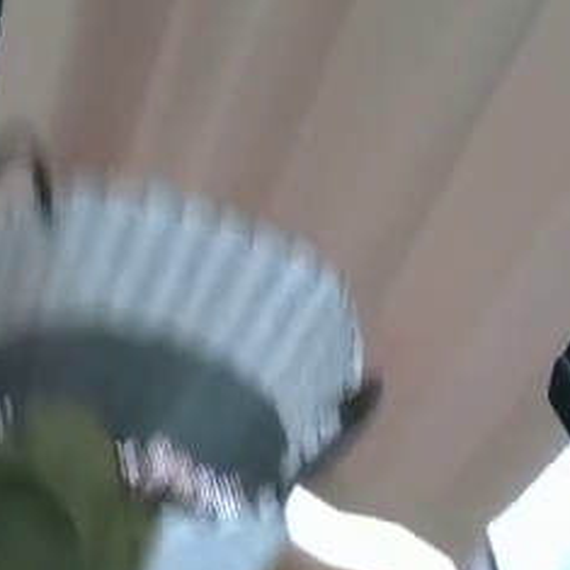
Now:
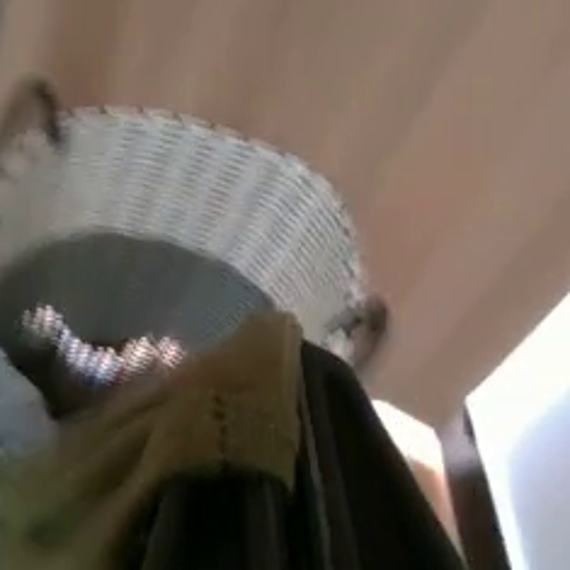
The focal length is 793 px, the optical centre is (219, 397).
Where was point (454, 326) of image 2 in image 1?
[472, 447]
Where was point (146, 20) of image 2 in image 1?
[152, 110]
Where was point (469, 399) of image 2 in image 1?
[491, 525]
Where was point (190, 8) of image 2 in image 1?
[195, 98]
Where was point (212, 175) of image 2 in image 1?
[211, 264]
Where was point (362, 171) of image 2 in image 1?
[370, 272]
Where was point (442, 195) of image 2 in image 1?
[455, 301]
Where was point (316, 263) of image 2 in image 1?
[317, 356]
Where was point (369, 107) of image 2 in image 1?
[377, 205]
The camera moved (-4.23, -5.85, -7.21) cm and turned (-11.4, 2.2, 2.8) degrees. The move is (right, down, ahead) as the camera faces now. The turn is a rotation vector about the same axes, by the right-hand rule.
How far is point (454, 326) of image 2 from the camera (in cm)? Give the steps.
In image 1: (472, 447)
Lens distortion: small
Without the rotation = (472, 447) rotated by (11.4, -2.2, -2.8) degrees = (439, 277)
Shift in y = 277 - 326 = -49 px
Pixels from centre = 277 - 397 = -120 px
Depth = (focal length · move down - pixels from centre · move ahead) / shift = (793 · (-5.85) - (-120) · (-7.21)) / (-49) = (-4639.05 - 865.2) / (-49) = -5504.25 / (-49) = 112.3 cm
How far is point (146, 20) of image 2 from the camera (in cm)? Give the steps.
In image 1: (152, 110)
Lens distortion: small
Without the rotation = (152, 110) rotated by (11.4, -2.2, -2.8) degrees = (93, -82)
Shift in y = -82 - 20 = -102 px
Pixels from centre = -82 - 397 = -479 px
Depth = (focal length · move down - pixels from centre · move ahead) / shift = (793 · (-5.85) - (-479) · (-7.21)) / (-102) = (-4639.05 - 3453.59) / (-102) = -8092.64 / (-102) = 79.3 cm
